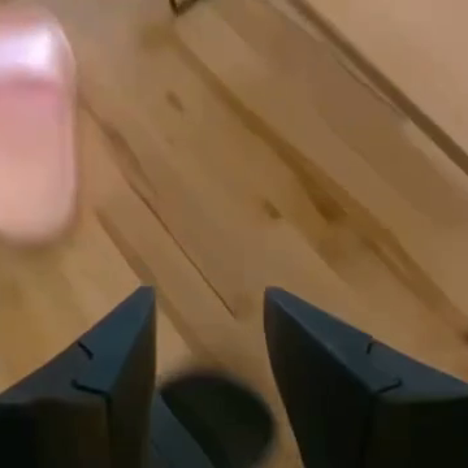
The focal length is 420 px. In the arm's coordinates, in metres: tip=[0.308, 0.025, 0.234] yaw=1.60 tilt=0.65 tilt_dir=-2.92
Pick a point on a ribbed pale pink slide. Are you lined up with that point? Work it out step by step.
Ribbed pale pink slide: at (18, 91)
Spot straight below the gripper: (236, 339)
Gap right in the picture ≈ -0.193 m
Gap up in the picture ≈ 0.226 m
Picture right, in the arm's axes = (cos(yaw), sin(yaw)) = (cos(1.60), sin(1.60)) = (-0.029, 1.000)
Picture up, in the arm's axes = (-sin(yaw), cos(yaw)) = (-1.000, -0.029)
Move = gap right × picture right + gap up × picture up = -0.193 × (-0.029, 1.000) + 0.226 × (-1.000, -0.029) = (-0.220, -0.200) m
New position = tip + move = (0.308, 0.025) + (-0.220, -0.200) = (0.088, -0.175) m
Length of the move = √((-0.220)² + (-0.200)²) = 0.297 m
Lined up (within 0.02 m)? 0.297 ≥ 0.02, so no
